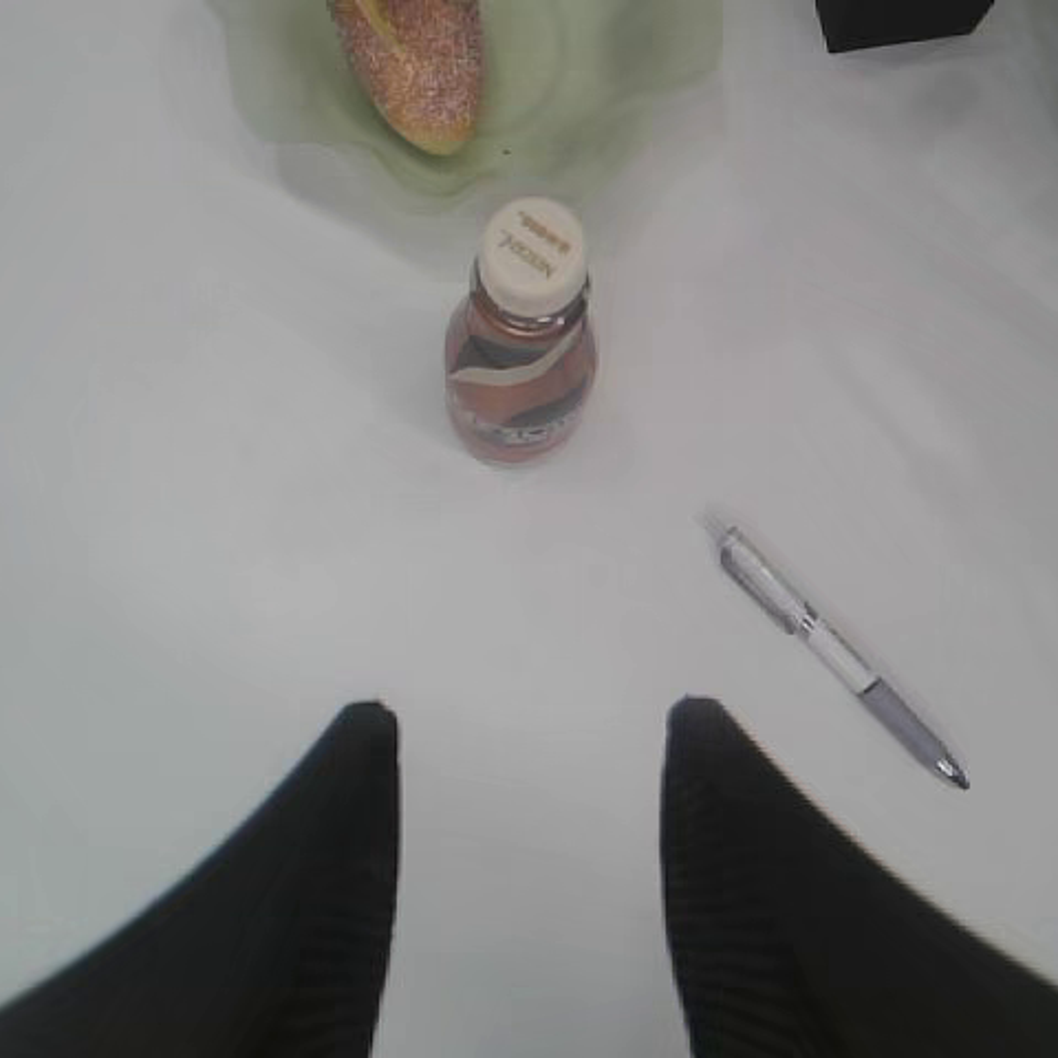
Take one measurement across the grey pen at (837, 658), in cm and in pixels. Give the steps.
Real size ≈ 14.5 cm
Edges: (708, 525), (963, 788)
Size in the image = sqrt((963 - 708)^2 + (788 - 525)^2) = 366 px
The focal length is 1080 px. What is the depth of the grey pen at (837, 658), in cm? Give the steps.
Distance from the camera = focal length * real size / size in the image = 1080 * 14.5 / 366 = 42.8 cm
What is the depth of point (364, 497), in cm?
45.9
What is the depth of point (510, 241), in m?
0.310
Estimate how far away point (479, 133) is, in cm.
49.1
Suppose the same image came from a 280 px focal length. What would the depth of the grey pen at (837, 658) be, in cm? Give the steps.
Distance from the camera = focal length * real size / size in the image = 280 * 14.5 / 366 = 11.1 cm
